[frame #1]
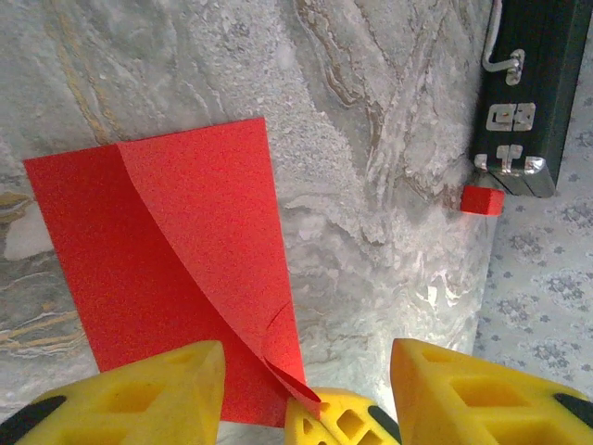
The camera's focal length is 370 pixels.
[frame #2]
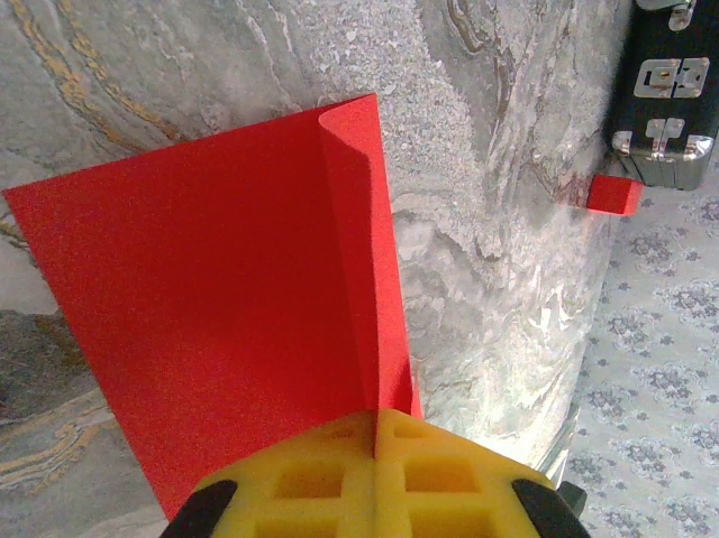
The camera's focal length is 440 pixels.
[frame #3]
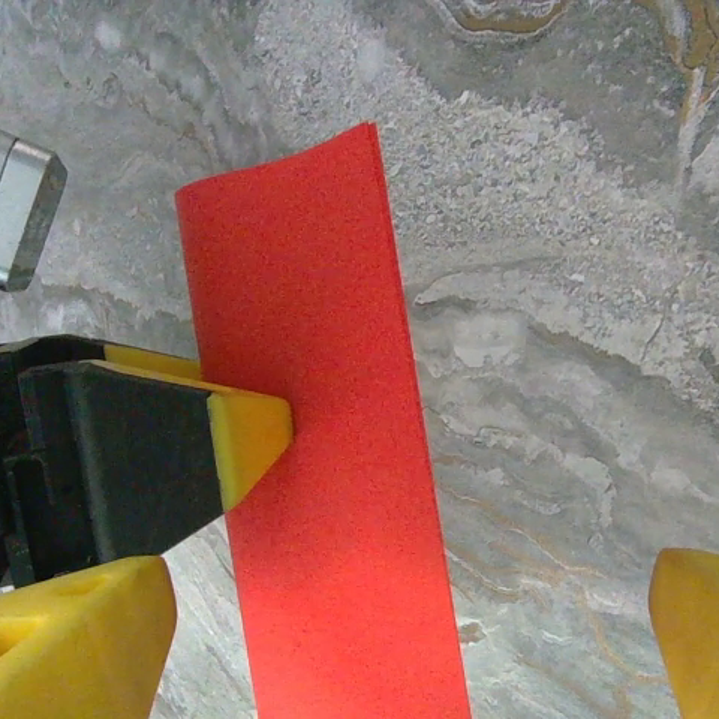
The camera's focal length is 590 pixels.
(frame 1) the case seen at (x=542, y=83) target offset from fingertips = 9.0 inches to the right, 1.7 inches up, 12.0 inches forward
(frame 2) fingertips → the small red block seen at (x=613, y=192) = 13.7 inches
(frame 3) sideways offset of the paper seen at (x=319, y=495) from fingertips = 1.2 inches to the left
